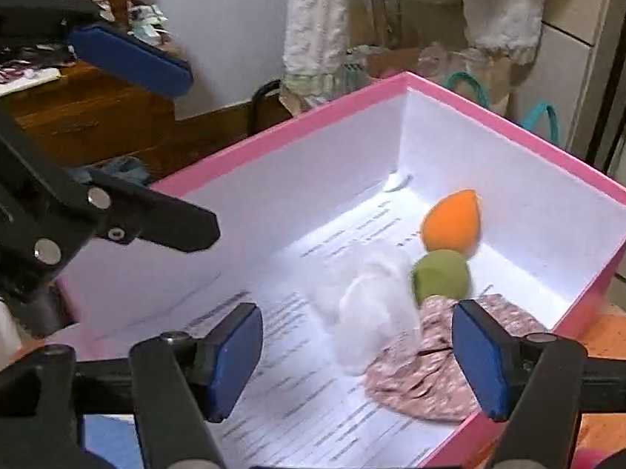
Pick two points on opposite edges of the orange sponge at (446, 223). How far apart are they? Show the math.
Actual size ≈ 4.2 cm
Opposite edges: (423, 223), (479, 223)
Apparent size = 479 − 423 = 56 px
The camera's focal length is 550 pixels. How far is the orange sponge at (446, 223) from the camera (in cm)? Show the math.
Depth = focal length × actual size ÷ apparent size = 550 × 4.2 ÷ 56 = 41.2 cm
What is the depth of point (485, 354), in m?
0.110
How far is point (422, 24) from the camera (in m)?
1.422
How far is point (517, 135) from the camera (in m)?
0.362
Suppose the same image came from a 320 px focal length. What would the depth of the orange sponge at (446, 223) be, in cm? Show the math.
Depth = focal length × actual size ÷ apparent size = 320 × 4.2 ÷ 56 = 24.0 cm
